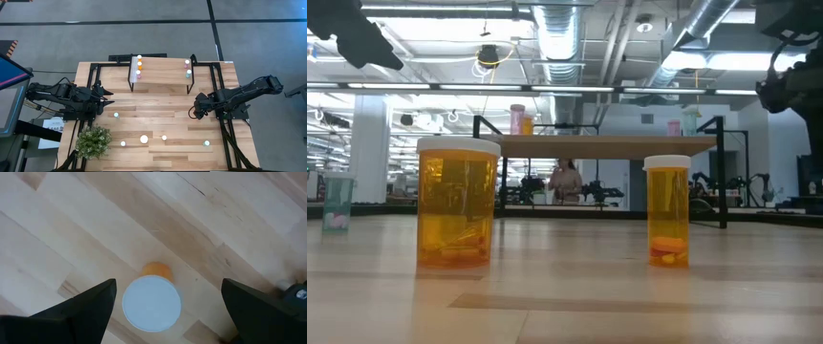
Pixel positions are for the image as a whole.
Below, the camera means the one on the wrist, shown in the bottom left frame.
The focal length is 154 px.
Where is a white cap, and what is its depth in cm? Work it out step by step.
Position in the image: (152, 302)
Edges: (122, 303), (180, 303)
Span in the image = 180 - 122 = 58 px
Real span: about 4.4 cm
Depth = focal length * real span / span in the image = 154 * 4.4 / 58 = 11.7 cm
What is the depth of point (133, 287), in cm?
11.4
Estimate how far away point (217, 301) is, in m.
0.179
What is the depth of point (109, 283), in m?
0.095
